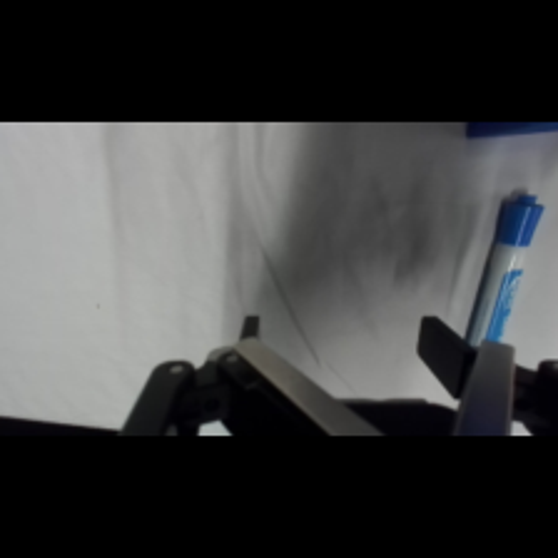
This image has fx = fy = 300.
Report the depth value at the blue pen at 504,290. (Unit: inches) 7.8 in
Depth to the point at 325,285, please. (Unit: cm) 21.2 cm
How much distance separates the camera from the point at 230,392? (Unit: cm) 10.3 cm
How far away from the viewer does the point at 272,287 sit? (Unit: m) 0.216 m
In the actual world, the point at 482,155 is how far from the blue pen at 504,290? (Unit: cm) 8.7 cm
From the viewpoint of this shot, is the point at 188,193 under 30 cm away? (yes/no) yes
